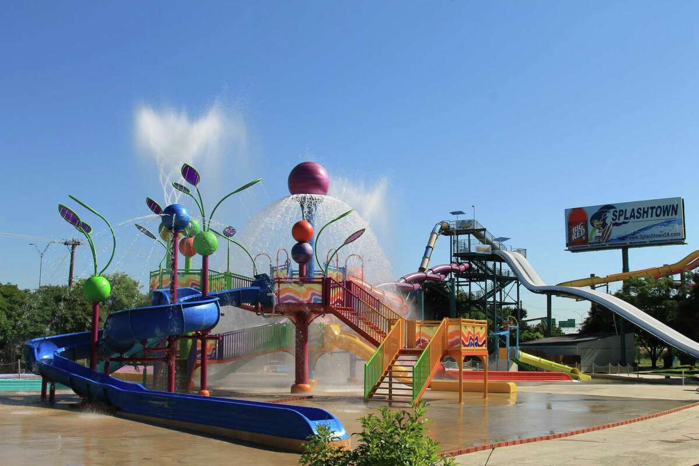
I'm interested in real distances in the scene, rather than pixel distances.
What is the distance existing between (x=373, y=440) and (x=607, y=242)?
213 feet

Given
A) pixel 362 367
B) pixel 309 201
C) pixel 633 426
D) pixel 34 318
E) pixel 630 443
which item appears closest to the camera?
pixel 630 443

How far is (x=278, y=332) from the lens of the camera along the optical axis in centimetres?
2850

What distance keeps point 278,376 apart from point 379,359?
2057 cm

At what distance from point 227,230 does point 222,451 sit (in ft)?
57.8

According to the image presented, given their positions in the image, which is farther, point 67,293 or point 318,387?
point 67,293

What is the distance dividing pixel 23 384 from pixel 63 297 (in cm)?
2858

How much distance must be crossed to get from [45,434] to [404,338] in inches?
480

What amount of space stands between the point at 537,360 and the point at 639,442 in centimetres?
3506

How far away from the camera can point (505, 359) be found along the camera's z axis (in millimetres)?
46188

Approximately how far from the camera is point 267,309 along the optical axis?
25.1 m

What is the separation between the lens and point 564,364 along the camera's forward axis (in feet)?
174

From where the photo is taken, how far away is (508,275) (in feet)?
211

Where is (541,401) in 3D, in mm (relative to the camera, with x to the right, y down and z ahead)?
(6557, 5761, 23328)

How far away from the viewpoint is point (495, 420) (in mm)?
16797

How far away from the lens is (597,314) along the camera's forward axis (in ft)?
230

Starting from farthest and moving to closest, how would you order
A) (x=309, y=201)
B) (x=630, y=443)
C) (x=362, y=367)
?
(x=362, y=367), (x=309, y=201), (x=630, y=443)

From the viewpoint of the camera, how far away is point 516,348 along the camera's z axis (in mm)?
44781

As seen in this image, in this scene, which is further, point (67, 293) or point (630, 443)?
point (67, 293)

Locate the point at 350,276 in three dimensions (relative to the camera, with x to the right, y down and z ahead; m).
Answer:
(0.04, 1.76, 27.64)

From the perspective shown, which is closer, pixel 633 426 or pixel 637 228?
pixel 633 426

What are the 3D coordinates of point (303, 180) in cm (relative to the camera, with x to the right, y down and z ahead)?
(-189, -218, 2827)

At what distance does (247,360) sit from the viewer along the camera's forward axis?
28.8 metres
